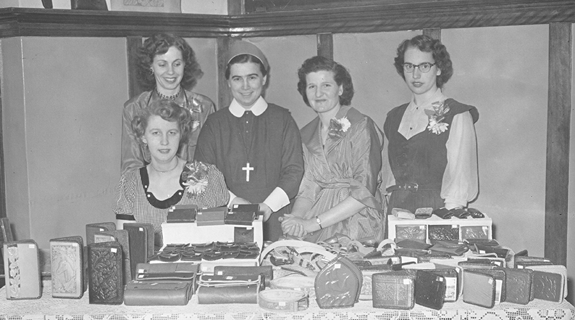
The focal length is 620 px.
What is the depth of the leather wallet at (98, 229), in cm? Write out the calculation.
Endpoints: (85, 229), (115, 229)
Physical span ≈ 13.5 cm
Span in the image = 115 − 85 = 30 px
Depth = focal length × physical span / span in the image = 620 × 13.5 / 30 = 279.0 cm
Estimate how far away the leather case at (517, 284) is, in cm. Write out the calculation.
Endpoints: (517, 268), (517, 304)
Physical span ≈ 13.6 cm
Span in the image = 304 − 268 = 36 px
Depth = focal length × physical span / span in the image = 620 × 13.6 / 36 = 234.2 cm
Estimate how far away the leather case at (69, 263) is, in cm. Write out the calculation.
Endpoints: (66, 237), (68, 298)
Physical span ≈ 25.1 cm
Span in the image = √((68 − 66)² + (298 − 237)²) = 61 px
Depth = focal length × physical span / span in the image = 620 × 25.1 / 61 = 255.1 cm
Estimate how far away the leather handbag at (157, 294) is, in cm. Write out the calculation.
Endpoints: (124, 293), (191, 293)
Physical span ≈ 26.5 cm
Span in the image = 191 − 124 = 67 px
Depth = focal length × physical span / span in the image = 620 × 26.5 / 67 = 245.2 cm
